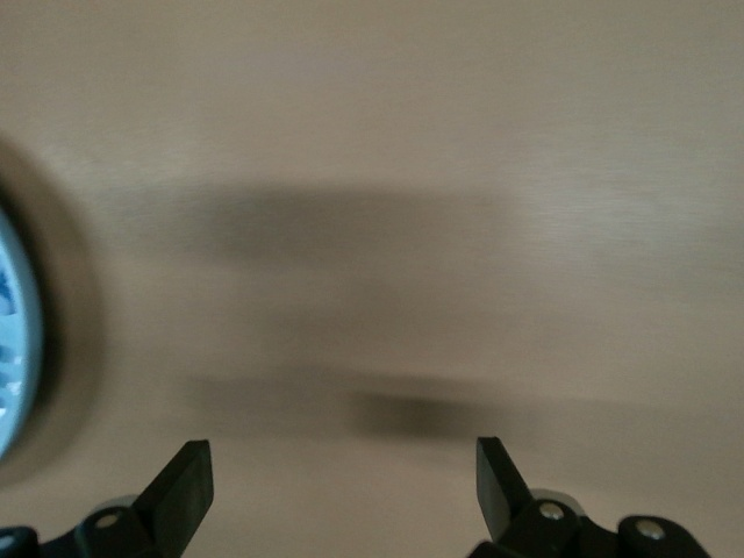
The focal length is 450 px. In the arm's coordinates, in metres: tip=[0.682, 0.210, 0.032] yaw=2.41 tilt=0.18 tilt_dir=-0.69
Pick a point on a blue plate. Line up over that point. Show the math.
Blue plate: pixel (21, 324)
Spot straight below the gripper: (361, 410)
Offset right in the image ≈ -0.147 m
Offset up in the image ≈ 0.038 m
Image right, in the arm's axes = (cos(yaw), sin(yaw)) = (cos(2.41), sin(2.41)) = (-0.744, 0.668)
Image up, in the arm's axes = (-sin(yaw), cos(yaw)) = (-0.668, -0.744)
Move = offset right × image right + offset up × image up = -0.147 × (-0.744, 0.668) + 0.038 × (-0.668, -0.744) = (0.084, -0.126) m
Goal = tip + move = (0.682, 0.210) + (0.084, -0.126) = (0.766, 0.084) m
Length of the move = √(0.084² + (-0.126)²) = 0.151 m
Lined up already (within 0.02 m)? 0.151 ≥ 0.02, so no
